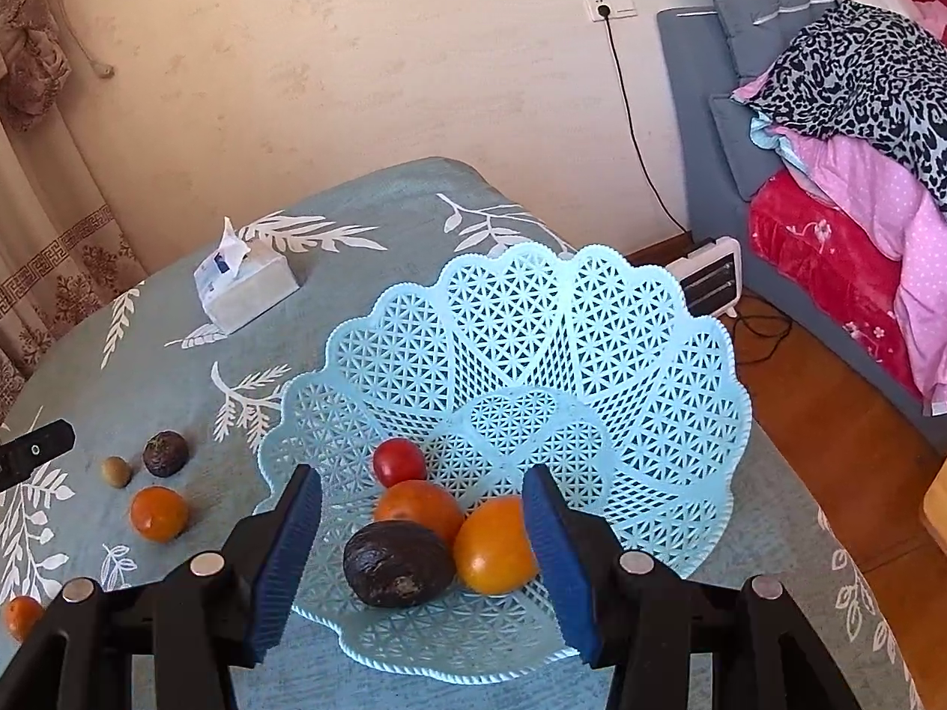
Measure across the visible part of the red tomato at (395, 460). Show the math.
True size ~ 2.5 cm
Edge pixels: (372, 466), (422, 455)
Apparent size = sqrt((422 - 372)**2 + (466 - 455)**2) = 51 px
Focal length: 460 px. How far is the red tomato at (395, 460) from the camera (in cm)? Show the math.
Distance from the camera = focal length * true size / apparent size = 460 * 2.5 / 51 = 22.5 cm
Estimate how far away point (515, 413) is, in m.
0.24
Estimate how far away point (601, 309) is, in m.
0.23
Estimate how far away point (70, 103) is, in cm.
84.2
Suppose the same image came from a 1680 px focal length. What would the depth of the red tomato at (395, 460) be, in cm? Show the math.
Distance from the camera = focal length * true size / apparent size = 1680 * 2.5 / 51 = 82.4 cm
